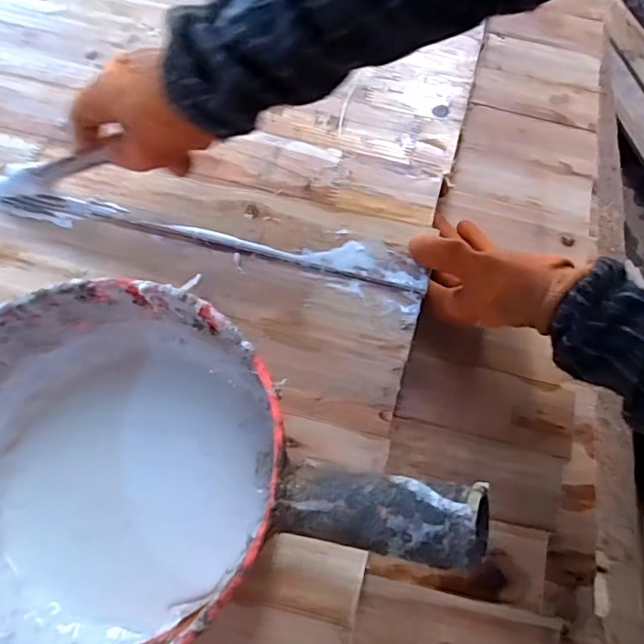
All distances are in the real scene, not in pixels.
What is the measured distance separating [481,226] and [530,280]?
162mm

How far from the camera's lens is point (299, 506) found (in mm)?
276

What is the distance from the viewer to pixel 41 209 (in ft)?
1.55

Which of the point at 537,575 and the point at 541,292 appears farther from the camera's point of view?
the point at 537,575

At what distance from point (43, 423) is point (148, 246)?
0.15 m

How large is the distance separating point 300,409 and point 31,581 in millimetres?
184

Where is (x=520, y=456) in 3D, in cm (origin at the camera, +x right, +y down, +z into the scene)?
(16.7, 11.2, 43.5)

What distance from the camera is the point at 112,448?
1.261ft

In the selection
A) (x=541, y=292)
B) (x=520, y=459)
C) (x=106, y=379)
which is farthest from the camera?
(x=520, y=459)

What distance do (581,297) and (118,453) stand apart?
1.064 ft

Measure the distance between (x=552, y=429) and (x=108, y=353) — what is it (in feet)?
1.16

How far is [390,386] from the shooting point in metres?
0.40

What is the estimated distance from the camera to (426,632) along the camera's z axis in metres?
0.40

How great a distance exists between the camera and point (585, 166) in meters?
0.52

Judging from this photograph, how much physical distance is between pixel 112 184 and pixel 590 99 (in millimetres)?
507

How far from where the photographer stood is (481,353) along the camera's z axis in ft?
1.52

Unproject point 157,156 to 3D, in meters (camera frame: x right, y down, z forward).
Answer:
(-0.114, -0.119, 0.384)

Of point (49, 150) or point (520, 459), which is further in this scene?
point (49, 150)

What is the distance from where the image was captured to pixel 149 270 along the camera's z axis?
453 millimetres

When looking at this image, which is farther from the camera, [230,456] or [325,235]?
[325,235]

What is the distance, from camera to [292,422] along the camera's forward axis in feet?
1.31

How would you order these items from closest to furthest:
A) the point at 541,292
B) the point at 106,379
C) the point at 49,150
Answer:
the point at 541,292
the point at 106,379
the point at 49,150

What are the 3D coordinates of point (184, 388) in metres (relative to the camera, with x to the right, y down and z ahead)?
(-0.092, 0.043, 0.387)
